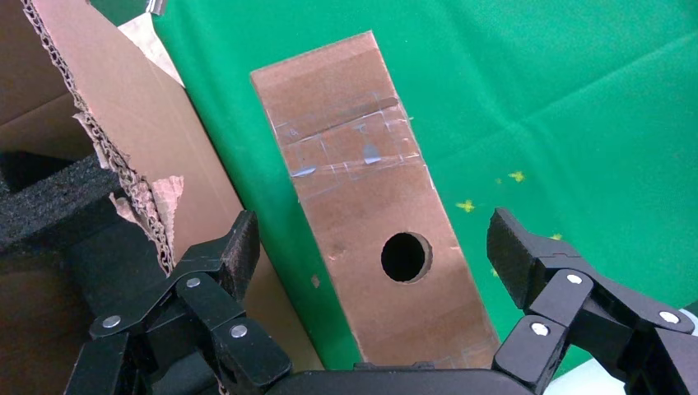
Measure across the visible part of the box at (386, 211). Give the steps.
Physical size ≈ 5.4 cm
Edge pixels: (315, 241), (436, 192)
Size in the image = √((436 - 315)² + (241 - 192)²) = 131 px
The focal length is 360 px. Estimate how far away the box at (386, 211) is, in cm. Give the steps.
Depth = focal length · physical size / size in the image = 360 · 5.4 / 131 = 14.8 cm
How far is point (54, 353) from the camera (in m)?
0.365
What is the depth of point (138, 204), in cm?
17.4
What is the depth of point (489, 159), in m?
0.390
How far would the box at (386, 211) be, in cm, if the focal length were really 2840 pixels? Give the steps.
Depth = focal length · physical size / size in the image = 2840 · 5.4 / 131 = 117.1 cm
